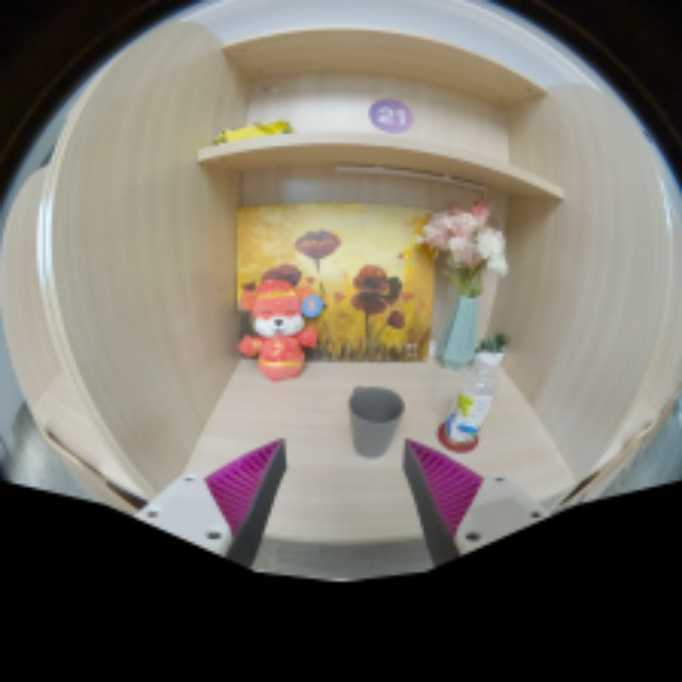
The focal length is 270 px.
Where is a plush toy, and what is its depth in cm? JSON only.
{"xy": [278, 309], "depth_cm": 55.7}
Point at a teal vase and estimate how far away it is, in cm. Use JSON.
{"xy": [455, 348], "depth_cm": 62.9}
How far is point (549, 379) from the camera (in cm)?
46.1
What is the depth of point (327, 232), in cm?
60.2
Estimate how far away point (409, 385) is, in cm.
61.8
